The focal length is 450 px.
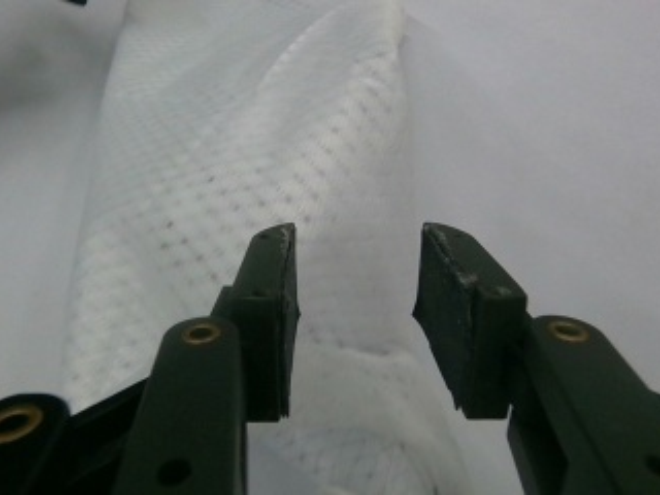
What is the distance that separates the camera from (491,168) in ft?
0.669

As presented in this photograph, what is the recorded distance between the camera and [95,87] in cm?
29.6

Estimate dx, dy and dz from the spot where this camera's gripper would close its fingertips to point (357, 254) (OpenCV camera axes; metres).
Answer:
(0.002, -0.003, 0.078)

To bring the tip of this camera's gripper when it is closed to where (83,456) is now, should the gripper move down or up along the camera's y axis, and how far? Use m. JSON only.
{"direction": "down", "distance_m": 0.022}

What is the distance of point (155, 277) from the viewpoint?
7.88 inches

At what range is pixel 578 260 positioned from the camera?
6.96 inches

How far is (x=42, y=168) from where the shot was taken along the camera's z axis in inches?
10.68

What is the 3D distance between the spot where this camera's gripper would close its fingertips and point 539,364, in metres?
0.052

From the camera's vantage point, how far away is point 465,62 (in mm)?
236

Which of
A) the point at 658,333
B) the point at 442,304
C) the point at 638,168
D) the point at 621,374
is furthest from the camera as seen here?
the point at 638,168

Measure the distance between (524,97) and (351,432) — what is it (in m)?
0.175

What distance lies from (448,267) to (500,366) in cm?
2.0

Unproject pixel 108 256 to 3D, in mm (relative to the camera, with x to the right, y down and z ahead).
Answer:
(-104, 4, 210)

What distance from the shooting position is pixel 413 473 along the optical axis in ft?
0.492

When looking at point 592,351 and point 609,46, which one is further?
point 609,46

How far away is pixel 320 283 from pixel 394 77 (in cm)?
11.6

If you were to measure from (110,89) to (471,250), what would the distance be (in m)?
0.258

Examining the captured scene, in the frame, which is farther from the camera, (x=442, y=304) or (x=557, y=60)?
(x=557, y=60)

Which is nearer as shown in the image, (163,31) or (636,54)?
(636,54)

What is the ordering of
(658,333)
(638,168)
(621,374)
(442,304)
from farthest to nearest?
1. (638,168)
2. (658,333)
3. (442,304)
4. (621,374)

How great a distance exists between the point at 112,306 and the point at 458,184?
0.165 m

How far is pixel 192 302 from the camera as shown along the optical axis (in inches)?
7.51

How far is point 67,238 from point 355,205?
0.522 feet

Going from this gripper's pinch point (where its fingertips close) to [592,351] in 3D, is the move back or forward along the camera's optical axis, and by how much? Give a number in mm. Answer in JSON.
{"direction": "back", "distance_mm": 46}

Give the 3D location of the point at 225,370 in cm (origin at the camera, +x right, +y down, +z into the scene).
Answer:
(-1.5, 1.7, 6.3)

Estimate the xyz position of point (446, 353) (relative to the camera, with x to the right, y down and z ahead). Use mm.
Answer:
(23, 21, 88)

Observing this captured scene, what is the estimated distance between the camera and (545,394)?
0.063 metres
